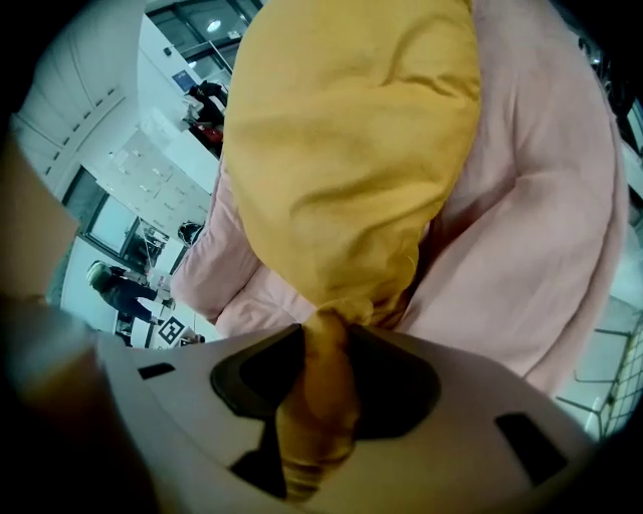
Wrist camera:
* **sensor-to-spot at 441,271 distance (cm):** 12
* **the spot at 327,354 vs the spot at 265,190 closest:** spot at 327,354
* **the spot at 265,190–the spot at 327,354 distance (cm):** 17
* **3D dist the spot at 342,332 to the spot at 441,271 (cm):** 11
* **Distance (the spot at 408,146, the spot at 427,183) (cm):** 3
